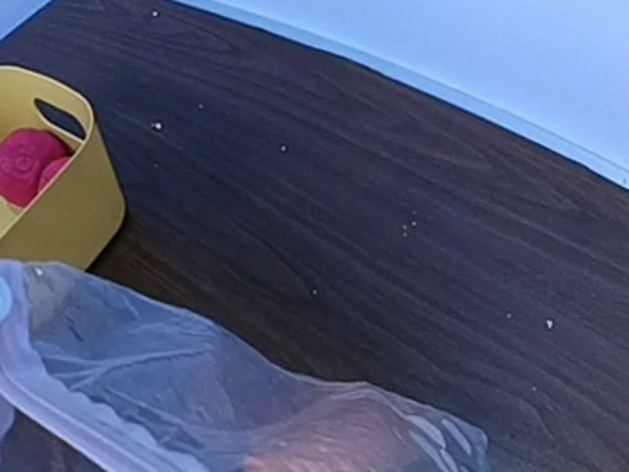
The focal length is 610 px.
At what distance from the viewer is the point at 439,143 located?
537mm

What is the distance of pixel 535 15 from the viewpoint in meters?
0.46

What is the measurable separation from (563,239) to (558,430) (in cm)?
16.0

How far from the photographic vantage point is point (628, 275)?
44.3cm

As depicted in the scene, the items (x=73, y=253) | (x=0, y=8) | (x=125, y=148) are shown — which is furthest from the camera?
(x=0, y=8)

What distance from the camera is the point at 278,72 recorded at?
2.021 feet

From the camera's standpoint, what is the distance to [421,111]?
562 millimetres

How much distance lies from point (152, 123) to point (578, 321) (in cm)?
43.8

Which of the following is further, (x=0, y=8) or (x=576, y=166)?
(x=0, y=8)

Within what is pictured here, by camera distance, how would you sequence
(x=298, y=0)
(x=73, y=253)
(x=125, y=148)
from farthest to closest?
1. (x=298, y=0)
2. (x=125, y=148)
3. (x=73, y=253)

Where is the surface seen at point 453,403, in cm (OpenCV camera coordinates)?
(9.7, 11.5, 40.3)

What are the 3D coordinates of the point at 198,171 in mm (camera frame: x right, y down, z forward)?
(-106, -59, 548)

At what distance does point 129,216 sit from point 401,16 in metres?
0.32

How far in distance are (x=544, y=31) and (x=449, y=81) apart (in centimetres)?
12.7

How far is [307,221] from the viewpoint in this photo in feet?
1.65

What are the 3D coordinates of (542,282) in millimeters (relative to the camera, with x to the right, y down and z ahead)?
(178, 34, 448)

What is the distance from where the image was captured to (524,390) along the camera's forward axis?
1.317ft

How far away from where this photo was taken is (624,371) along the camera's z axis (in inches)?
15.72

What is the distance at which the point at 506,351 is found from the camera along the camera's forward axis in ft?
1.38

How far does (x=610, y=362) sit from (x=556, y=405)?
56mm

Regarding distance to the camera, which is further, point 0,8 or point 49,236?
point 0,8

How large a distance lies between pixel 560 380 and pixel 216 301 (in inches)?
10.55

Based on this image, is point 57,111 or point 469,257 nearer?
point 469,257
